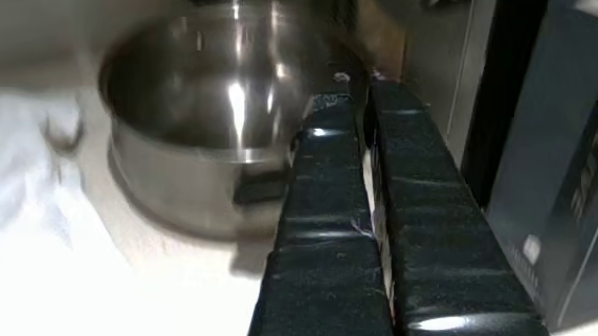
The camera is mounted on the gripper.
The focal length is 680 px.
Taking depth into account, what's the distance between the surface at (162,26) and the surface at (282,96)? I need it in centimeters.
Around 13.8 cm.
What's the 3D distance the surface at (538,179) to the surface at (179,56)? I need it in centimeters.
About 37.1 cm.
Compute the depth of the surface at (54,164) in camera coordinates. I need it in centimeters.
Its depth is about 64.5 cm.
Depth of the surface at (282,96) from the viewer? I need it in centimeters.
The camera is 69.6 cm from the surface at (282,96).
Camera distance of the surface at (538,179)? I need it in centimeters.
It's 51.8 cm away.
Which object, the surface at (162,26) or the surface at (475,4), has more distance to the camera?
Farther: the surface at (162,26)
